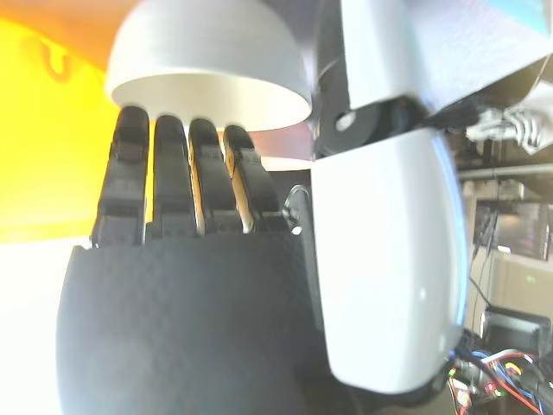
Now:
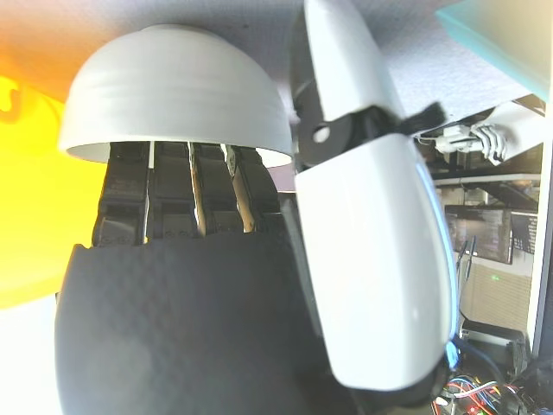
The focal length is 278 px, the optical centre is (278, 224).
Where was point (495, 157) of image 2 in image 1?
[529, 143]
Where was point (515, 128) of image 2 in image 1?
[550, 113]
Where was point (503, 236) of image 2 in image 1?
[539, 231]
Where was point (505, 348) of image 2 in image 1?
[530, 335]
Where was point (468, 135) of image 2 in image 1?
[501, 120]
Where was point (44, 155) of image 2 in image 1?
[89, 112]
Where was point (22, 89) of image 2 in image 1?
[71, 56]
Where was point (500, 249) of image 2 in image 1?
[535, 245]
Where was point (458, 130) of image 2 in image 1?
[490, 117]
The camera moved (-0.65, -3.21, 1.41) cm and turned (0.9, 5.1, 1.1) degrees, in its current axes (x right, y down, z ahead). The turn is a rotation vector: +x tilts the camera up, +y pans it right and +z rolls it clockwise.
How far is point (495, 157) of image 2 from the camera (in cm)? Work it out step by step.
Same point in image 1: (529, 143)
Lens distortion: too large to triangulate
Estimated depth ≈ 83.0 cm
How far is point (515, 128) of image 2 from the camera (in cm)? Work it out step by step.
Same point in image 1: (550, 113)
Lens distortion: too large to triangulate
Estimated depth ≈ 80.6 cm
